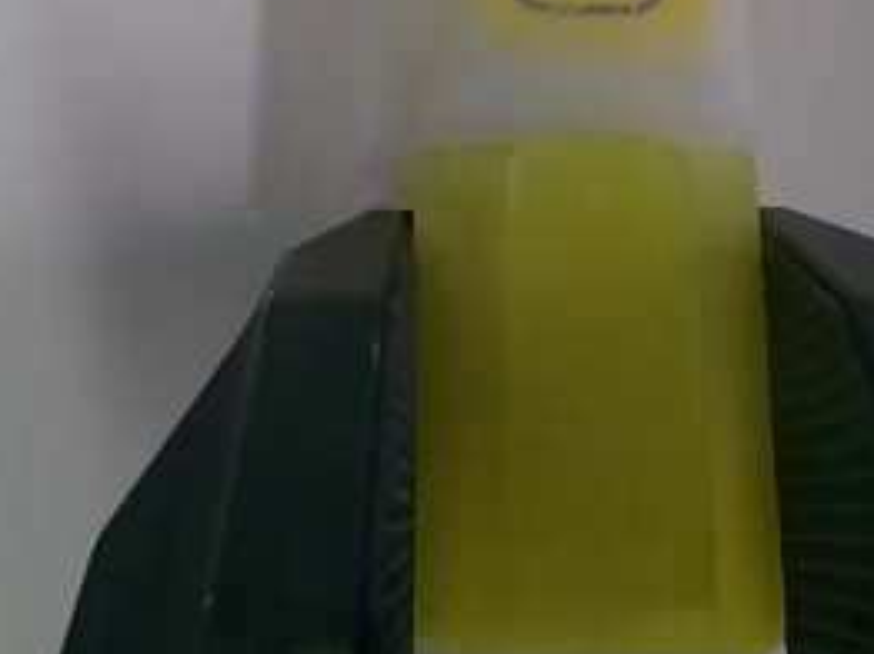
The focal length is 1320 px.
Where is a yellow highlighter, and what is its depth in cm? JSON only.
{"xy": [598, 515], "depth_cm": 8.5}
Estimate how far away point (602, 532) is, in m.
0.08
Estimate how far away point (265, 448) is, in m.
0.07
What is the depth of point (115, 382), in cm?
10.8
